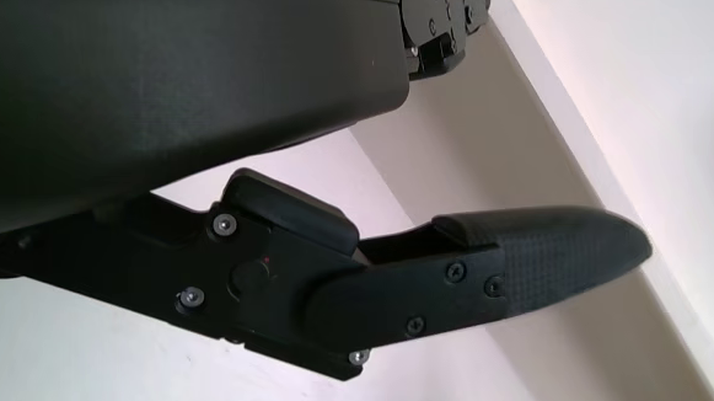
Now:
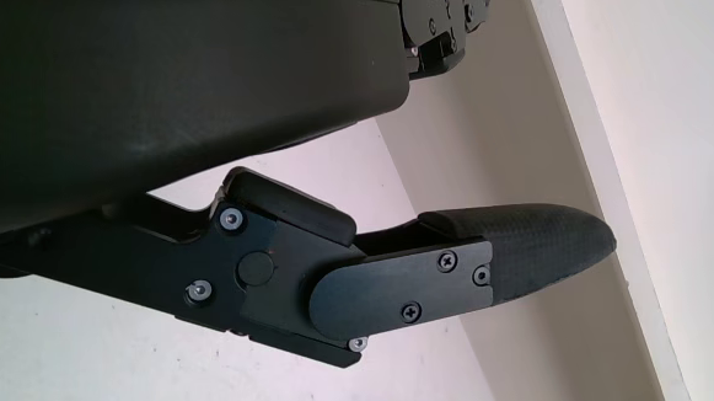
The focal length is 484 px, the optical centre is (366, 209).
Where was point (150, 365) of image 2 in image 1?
[163, 365]
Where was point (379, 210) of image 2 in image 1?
[370, 206]
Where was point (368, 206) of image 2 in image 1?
[358, 202]
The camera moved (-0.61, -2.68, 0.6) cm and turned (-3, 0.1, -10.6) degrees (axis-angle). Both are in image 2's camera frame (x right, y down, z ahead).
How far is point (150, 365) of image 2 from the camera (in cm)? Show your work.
In image 1: (163, 365)
Lens distortion: small
Corrected for the turn = (163, 365) rotated by (3, -0.1, 10.6) degrees = (142, 298)
Shift in y = 298 - 365 = -67 px
Pixels from centre = 298 - 209 = 89 px
Depth = (focal length · move down - pixels from centre · move ahead) / shift = (484 · (-2.68) - 89 · 0.6) / (-67) = (-1297.12 - 53.4) / (-67) = -1350.52 / (-67) = 20.2 cm
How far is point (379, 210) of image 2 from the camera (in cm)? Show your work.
In image 1: (370, 206)
Lens distortion: small
Corrected for the turn = (370, 206) rotated by (3, -0.1, 10.6) degrees = (372, 181)
Shift in y = 181 - 210 = -29 px
Pixels from centre = 181 - 209 = -28 px
Depth = (focal length · move down - pixels from centre · move ahead) / shift = (484 · (-2.68) - (-28) · 0.6) / (-29) = (-1297.12 - (-16.8)) / (-29) = -1280.32 / (-29) = 44.1 cm
